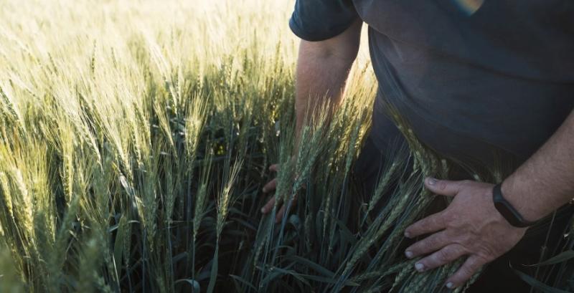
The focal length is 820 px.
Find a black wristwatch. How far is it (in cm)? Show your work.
Pixel: (508, 209)
Opposite edges: (492, 188), (524, 227)
Size in pixels = sqrt((524 - 492)**2 + (227 - 188)**2) = 50 px
True size ~ 6.6 cm
Distance from the camera = focal length * true size / size in pixels = 820 * 6.6 / 50 = 108.2 cm
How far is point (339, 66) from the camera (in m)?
1.400
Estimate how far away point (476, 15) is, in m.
1.110
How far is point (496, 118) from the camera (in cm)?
114.0
